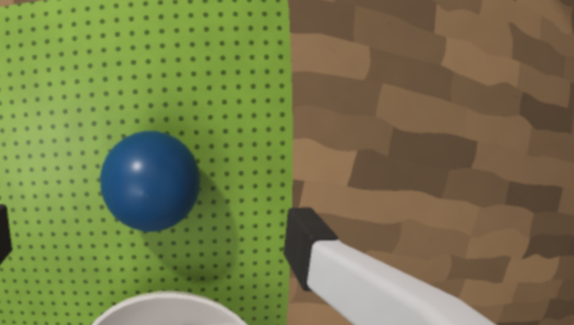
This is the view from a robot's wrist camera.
Operator: What's the distance to the ball seen at 149,181 from the camera position?
Robot: 23.7 centimeters
Operator: Ranking the point at 537,171 and the point at 64,296 by distance from the camera, which comes out farther?
Robot: the point at 537,171
Operator: How much more remote from the camera is the point at 544,176 than the point at 490,13?
Robot: 5.4 centimeters
Operator: The point at 188,70 or the point at 559,119, which one's closer?
Robot: the point at 188,70
Operator: What's the distance to the point at 566,179 from the camera position?
Robot: 41.7 centimeters
Operator: How much distance lies between the point at 64,296 and the ball seen at 149,181, point to point?
Robot: 16.2 centimeters
